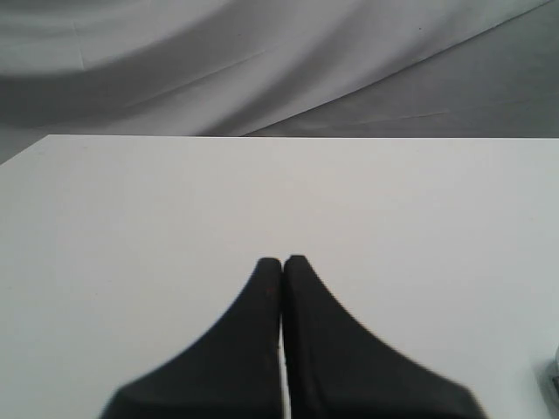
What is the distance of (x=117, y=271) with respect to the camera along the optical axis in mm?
423

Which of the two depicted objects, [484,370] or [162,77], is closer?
[484,370]

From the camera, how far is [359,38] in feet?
3.454

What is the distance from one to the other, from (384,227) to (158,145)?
0.396 meters

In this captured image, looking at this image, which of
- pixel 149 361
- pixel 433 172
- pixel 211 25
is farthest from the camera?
pixel 211 25

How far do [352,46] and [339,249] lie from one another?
0.767m

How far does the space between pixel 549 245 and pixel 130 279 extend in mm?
398

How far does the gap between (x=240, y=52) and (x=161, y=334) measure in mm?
843

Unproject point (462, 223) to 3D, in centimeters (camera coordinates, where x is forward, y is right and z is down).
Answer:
(44.9, 19.1, 3.4)

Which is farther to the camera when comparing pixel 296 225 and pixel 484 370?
pixel 296 225

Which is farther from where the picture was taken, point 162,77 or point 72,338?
point 162,77

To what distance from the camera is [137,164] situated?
628mm

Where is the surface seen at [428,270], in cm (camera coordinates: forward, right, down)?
(39.2, 13.6, 7.3)

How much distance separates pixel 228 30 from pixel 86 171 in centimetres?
56.2

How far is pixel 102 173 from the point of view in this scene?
0.611 m

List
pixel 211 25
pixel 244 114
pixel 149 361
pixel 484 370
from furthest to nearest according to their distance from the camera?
pixel 244 114, pixel 211 25, pixel 149 361, pixel 484 370

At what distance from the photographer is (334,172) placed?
0.563 m

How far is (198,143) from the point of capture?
0.676 m

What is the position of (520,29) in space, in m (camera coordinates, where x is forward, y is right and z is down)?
(1.029, 0.573, -0.381)

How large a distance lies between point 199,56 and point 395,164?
673 millimetres

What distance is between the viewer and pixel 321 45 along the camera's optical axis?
1.052 metres

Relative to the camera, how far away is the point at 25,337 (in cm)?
36.0

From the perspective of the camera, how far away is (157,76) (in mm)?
1093
